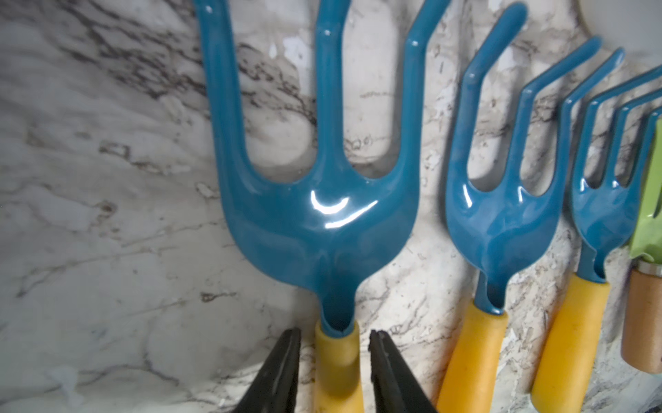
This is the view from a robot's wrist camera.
Of the point at (527, 89) and the point at (79, 137), the more distant from the viewpoint is the point at (527, 89).
Of the point at (372, 171) and the point at (572, 226), the more distant from the viewpoint is the point at (572, 226).
Of the point at (393, 355) and the point at (467, 189), the more distant from the viewpoint is the point at (467, 189).
The camera's distance to the point at (382, 260) comes out to 89 mm.
